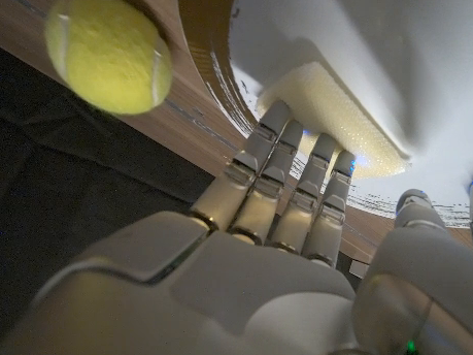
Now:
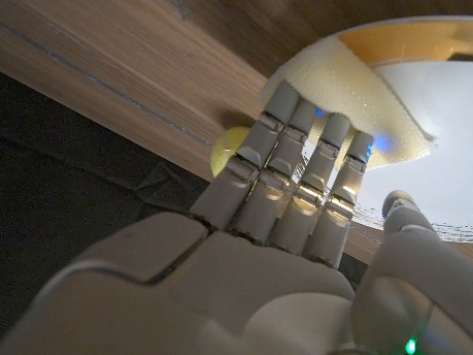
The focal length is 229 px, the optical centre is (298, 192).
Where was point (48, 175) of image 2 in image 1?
out of view
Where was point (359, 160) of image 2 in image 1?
moved
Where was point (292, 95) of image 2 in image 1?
moved
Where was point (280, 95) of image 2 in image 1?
moved
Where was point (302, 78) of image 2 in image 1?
moved
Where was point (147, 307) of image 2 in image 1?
on the gripper
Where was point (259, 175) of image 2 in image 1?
moved
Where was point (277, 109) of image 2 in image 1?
moved
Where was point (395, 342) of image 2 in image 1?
on the gripper
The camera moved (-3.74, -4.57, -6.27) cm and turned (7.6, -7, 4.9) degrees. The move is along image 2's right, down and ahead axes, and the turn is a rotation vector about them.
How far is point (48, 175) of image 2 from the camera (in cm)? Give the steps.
Match in image 1: out of view, so can't triangulate
Estimated depth ≈ 44.3 cm
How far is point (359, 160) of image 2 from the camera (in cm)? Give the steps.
Match in image 1: it moved, so can't triangulate
Estimated depth ≈ 12.5 cm
